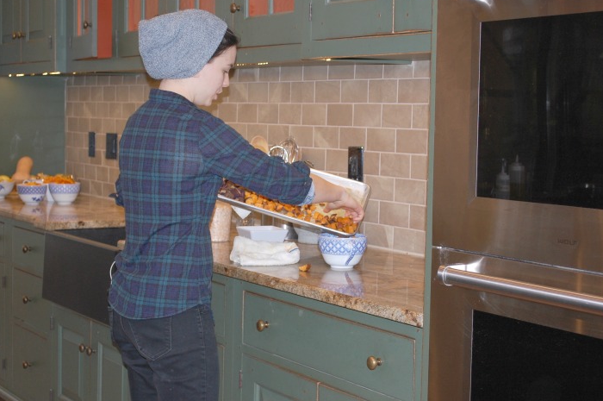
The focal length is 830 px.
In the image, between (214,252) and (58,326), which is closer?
(214,252)

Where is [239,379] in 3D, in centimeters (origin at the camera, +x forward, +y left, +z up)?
(238, 18, -52)

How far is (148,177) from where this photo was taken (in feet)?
6.18

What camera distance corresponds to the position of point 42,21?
395cm

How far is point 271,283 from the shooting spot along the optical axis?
2.24 metres

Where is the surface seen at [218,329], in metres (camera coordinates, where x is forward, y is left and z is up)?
(2.45, 0.25, -0.38)

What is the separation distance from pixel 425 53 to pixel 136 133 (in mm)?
824

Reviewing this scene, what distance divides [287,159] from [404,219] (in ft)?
1.69

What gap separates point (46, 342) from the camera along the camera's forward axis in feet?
11.2

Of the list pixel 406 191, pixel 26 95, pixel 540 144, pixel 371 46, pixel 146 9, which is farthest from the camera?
pixel 26 95

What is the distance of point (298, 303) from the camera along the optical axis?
2177mm

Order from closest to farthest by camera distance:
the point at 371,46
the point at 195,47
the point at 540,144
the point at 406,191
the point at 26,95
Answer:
the point at 540,144 → the point at 195,47 → the point at 371,46 → the point at 406,191 → the point at 26,95

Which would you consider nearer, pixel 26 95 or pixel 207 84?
pixel 207 84

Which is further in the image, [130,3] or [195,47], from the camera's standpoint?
[130,3]

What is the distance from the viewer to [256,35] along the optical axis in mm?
2688

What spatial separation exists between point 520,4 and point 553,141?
10.3 inches

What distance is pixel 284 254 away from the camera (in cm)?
244

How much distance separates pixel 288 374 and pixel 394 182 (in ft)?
2.70

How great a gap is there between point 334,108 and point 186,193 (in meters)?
1.14

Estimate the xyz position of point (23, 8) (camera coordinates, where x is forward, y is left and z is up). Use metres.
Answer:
(4.13, 1.39, 0.96)

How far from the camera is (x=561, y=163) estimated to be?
1.48 metres

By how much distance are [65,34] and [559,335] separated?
2974 millimetres

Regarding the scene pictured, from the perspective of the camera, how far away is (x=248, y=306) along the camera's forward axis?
7.69ft
